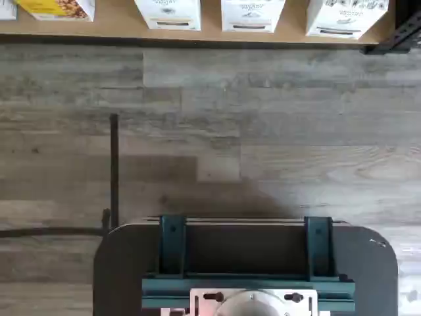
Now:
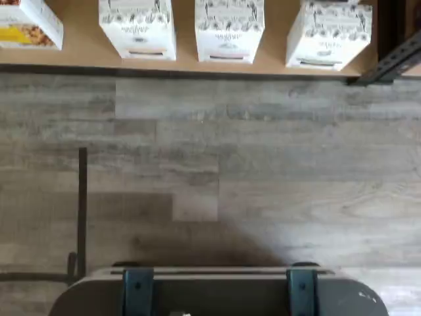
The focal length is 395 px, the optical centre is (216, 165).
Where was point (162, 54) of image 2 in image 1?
[187, 24]
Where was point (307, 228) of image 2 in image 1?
[323, 190]
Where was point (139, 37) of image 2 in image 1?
[167, 7]
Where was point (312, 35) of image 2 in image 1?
[332, 4]
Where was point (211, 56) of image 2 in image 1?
[234, 25]
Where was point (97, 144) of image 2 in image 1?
[126, 111]
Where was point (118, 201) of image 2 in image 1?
[147, 164]
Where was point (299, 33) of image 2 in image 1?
[320, 2]
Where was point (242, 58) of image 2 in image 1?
[264, 27]
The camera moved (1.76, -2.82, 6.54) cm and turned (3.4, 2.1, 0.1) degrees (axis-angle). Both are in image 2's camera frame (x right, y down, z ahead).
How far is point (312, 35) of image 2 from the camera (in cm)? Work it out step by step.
Same point in image 1: (332, 4)
Lens distortion: small
Corrected for the turn = (332, 4) rotated by (-3.4, -2.1, -0.1) degrees = (314, 32)
Disparity in y = 32 - 35 = -3 px, too small to triangulate
Estimated depth ≈ 69.3 cm
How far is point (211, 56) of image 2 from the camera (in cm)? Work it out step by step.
Same point in image 1: (234, 25)
Lens distortion: small
Corrected for the turn = (234, 25) rotated by (-3.4, -2.1, -0.1) degrees = (219, 51)
Disparity in x = 219 - 211 = 8 px, too small to triangulate
Estimated depth ≈ 83.3 cm
